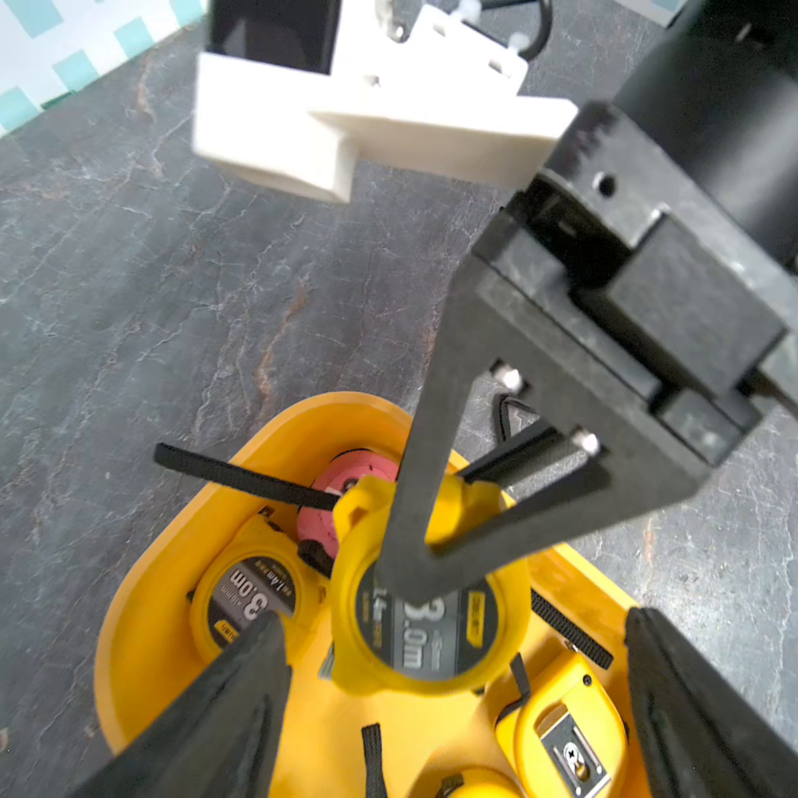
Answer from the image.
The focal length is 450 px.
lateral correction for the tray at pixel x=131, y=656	5.1 inches left
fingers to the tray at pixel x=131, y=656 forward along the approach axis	2.1 inches
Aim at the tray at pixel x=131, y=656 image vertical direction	down
